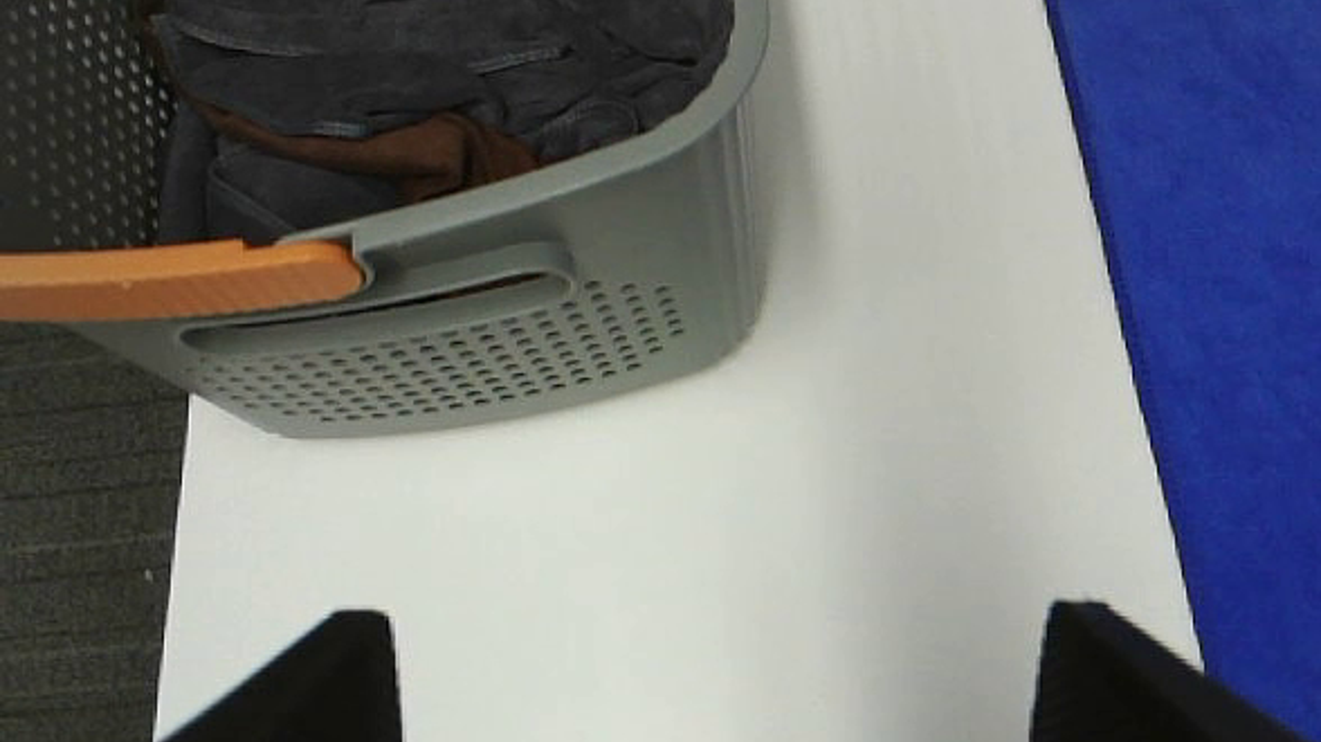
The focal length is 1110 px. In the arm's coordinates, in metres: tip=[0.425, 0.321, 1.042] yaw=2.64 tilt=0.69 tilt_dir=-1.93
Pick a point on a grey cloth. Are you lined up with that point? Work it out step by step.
Grey cloth: at (342, 21)
Spot straight below the gripper: (785, 738)
Gap right in the picture ≈ -0.186 m
Gap up in the picture ≈ 0.291 m
Picture right, in the arm's axes = (cos(yaw), sin(yaw)) = (cos(2.64), sin(2.64)) = (-0.877, 0.481)
Picture up, in the arm's axes = (-sin(yaw), cos(yaw)) = (-0.481, -0.877)
Move = gap right × picture right + gap up × picture up = -0.186 × (-0.877, 0.481) + 0.291 × (-0.481, -0.877) = (0.023, -0.345) m
New position = tip + move = (0.425, 0.321) + (0.023, -0.345) = (0.448, -0.024) m
Distance to move = √(0.023² + (-0.345)²) = 0.346 m
Lined up (within 0.02 m)? 0.346 ≥ 0.02, so no
